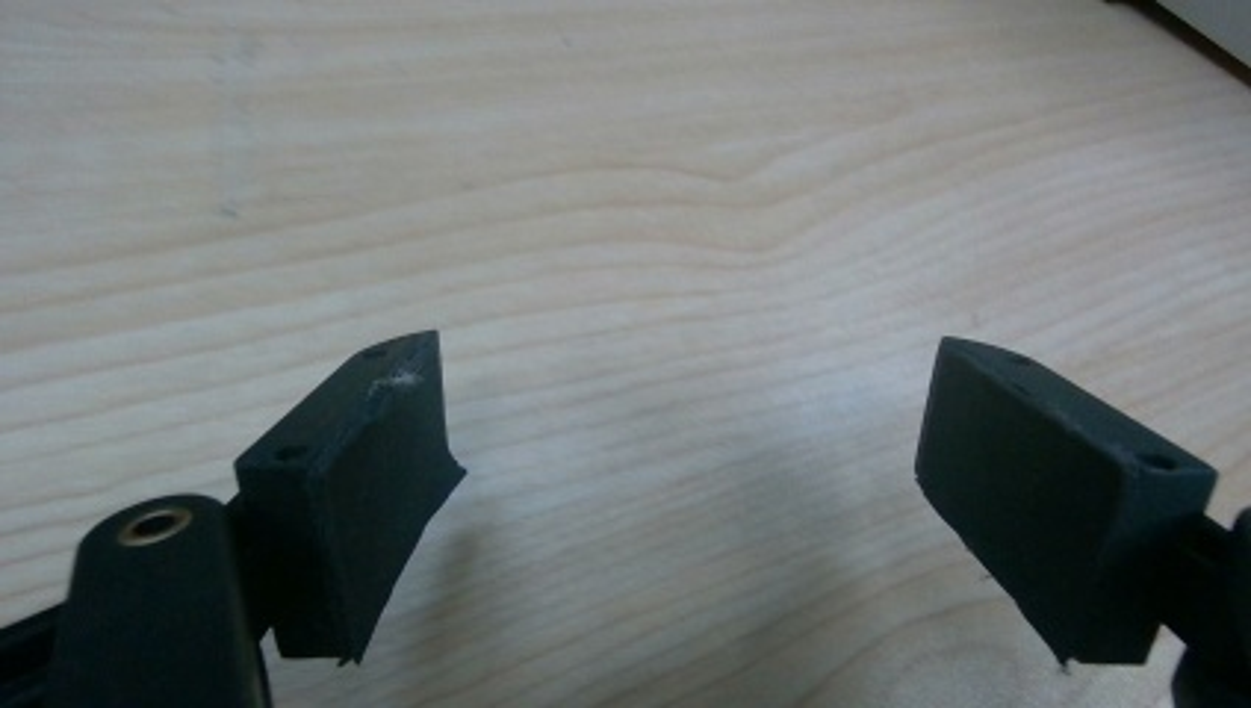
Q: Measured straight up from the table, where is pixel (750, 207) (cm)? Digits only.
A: 0.0
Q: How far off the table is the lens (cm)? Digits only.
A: 11.2
